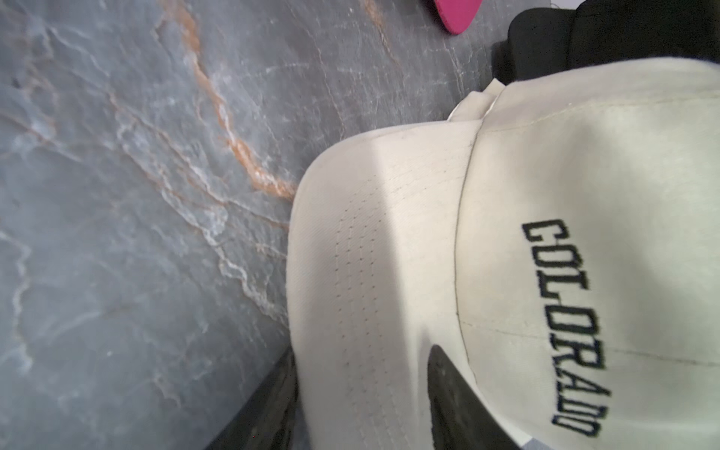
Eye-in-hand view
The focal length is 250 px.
> Pixel (323, 141) vs pixel (159, 179): is the first one farther from the camera? (yes/no)
Yes.
> which of pixel (439, 410) and pixel (500, 205) does the camera see from farther away
Pixel (500, 205).
> Straight-line distance, pixel (159, 179) to pixel (500, 205), in metres?
0.129 meters.
> How far into the scene is pixel (614, 126), counting from the camera, in metres?
0.083 meters.
> Camera distance of pixel (230, 101), in metres?
0.098 meters.
> For this image, determine the depth of pixel (93, 254). [metres]
0.075 meters.
